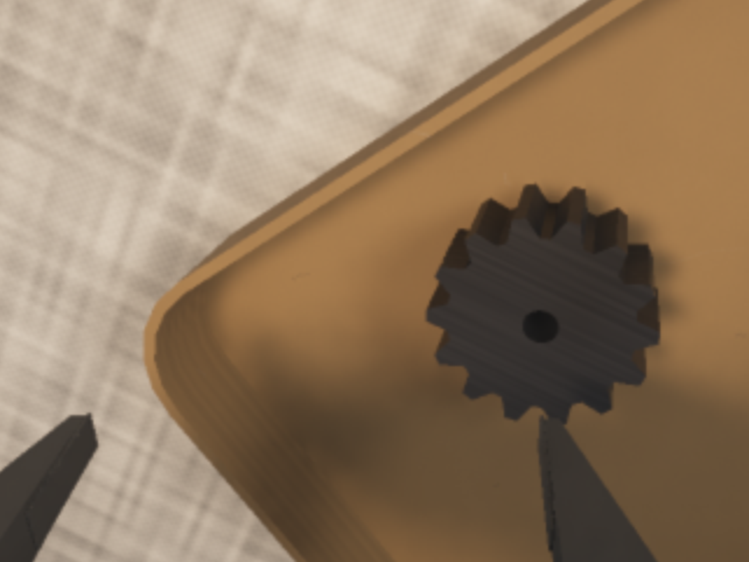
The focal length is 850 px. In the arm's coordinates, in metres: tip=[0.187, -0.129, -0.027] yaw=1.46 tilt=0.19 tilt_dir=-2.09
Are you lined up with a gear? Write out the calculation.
Gear: at (556, 283)
Where the gripper would land: (385, 310)
Offset right in the image ≈ 0.044 m
Offset up in the image ≈ 0.023 m
Image right, in the arm's axes = (cos(yaw), sin(yaw)) = (cos(1.46), sin(1.46)) = (0.111, 0.994)
Image up, in the arm's axes = (-sin(yaw), cos(yaw)) = (-0.994, 0.111)
Move = offset right × image right + offset up × image up = 0.044 × (0.111, 0.994) + 0.023 × (-0.994, 0.111) = (-0.018, 0.046) m
Target = tip + move = (0.187, -0.129) + (-0.018, 0.046) = (0.169, -0.083) m
Length of the move = √((-0.018)² + 0.046²) = 0.049 m
Lined up (within 0.02 m)? 0.049 ≥ 0.02, so no
